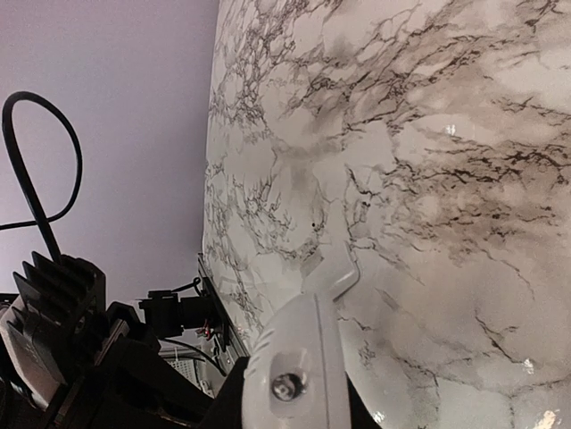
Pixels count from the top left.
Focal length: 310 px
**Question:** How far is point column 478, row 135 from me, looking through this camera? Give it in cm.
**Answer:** Approx. 10.0 centimetres

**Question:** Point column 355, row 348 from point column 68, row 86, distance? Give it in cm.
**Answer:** Approx. 75.5 centimetres

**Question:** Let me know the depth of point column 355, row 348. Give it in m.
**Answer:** Approx. 0.175 metres

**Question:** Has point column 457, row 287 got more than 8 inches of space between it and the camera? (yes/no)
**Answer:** No

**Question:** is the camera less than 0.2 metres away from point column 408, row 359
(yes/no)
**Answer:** Yes

